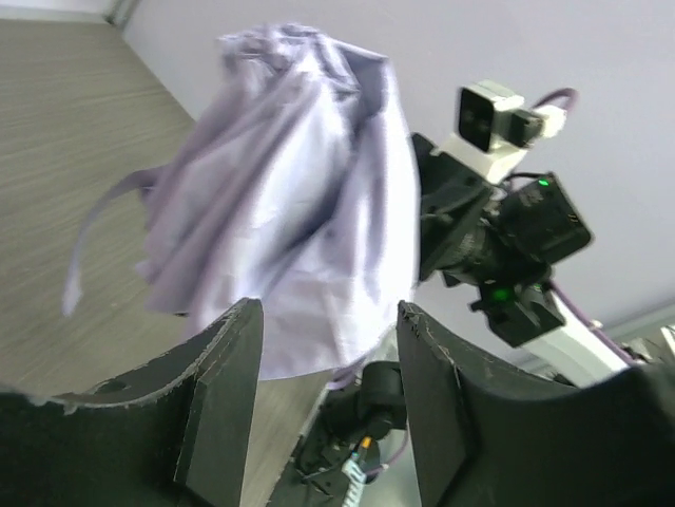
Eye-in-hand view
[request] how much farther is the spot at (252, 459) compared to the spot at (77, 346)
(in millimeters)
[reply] 74 millimetres
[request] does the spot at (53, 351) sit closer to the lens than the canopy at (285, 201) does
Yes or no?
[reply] No
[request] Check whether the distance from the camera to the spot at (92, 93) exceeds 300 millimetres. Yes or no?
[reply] Yes
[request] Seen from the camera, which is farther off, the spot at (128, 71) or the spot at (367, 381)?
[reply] The spot at (128, 71)
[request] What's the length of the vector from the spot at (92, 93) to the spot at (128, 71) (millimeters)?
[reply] 108 millimetres
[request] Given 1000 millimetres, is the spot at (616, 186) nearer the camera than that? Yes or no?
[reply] Yes
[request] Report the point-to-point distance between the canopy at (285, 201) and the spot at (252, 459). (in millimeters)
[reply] 415 millimetres
